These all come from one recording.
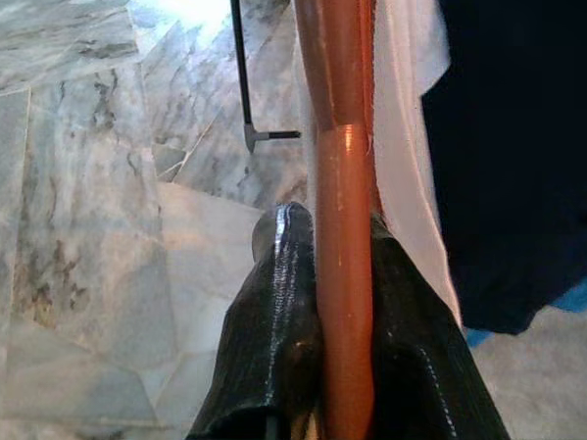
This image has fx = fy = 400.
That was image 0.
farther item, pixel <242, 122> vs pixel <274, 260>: pixel <242, 122>
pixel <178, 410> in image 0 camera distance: 67.8 centimetres
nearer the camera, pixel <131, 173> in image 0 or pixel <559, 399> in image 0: pixel <559, 399> in image 0
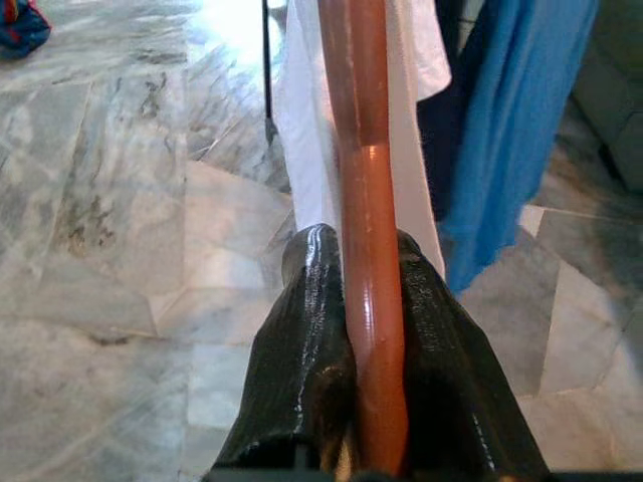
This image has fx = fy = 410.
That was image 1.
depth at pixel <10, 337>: 82.1 centimetres
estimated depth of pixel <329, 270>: 7.1 centimetres
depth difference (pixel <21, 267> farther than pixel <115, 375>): 13.4 centimetres
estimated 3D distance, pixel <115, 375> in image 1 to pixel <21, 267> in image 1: 36.9 centimetres
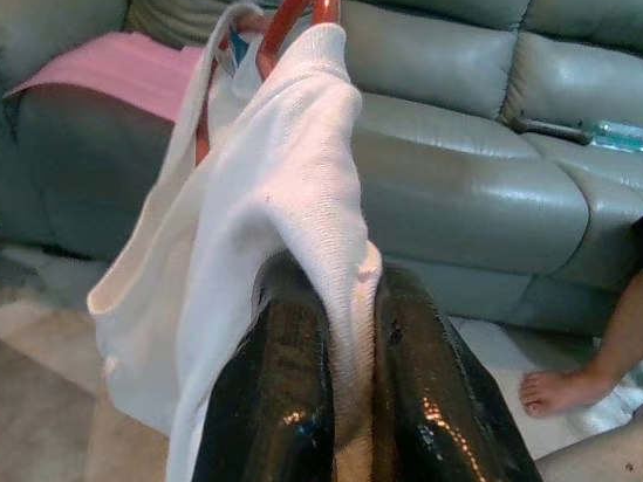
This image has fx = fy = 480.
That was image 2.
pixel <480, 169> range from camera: 92.8 centimetres
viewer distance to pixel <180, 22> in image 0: 123.1 centimetres
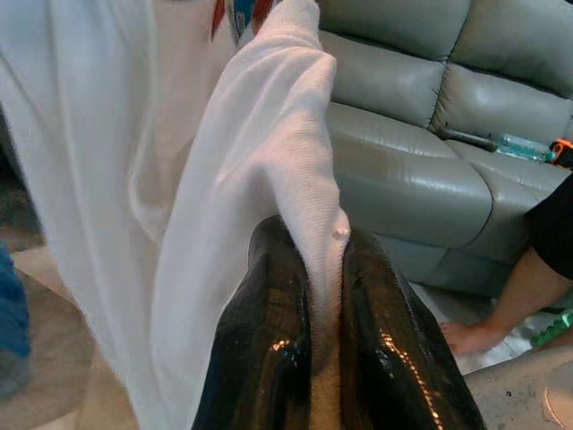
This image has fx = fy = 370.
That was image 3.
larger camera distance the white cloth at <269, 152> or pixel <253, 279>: the white cloth at <269, 152>
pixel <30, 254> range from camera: 92.8 centimetres
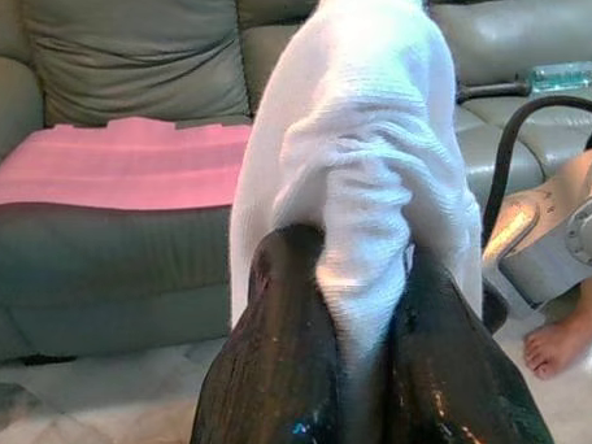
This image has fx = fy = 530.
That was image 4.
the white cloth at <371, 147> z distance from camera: 7.1 centimetres
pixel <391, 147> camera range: 7.2 centimetres
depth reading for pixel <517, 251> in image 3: 97.1 centimetres
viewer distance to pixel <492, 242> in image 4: 32.0 centimetres
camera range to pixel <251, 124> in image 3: 11.5 centimetres
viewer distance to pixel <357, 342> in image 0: 5.8 centimetres
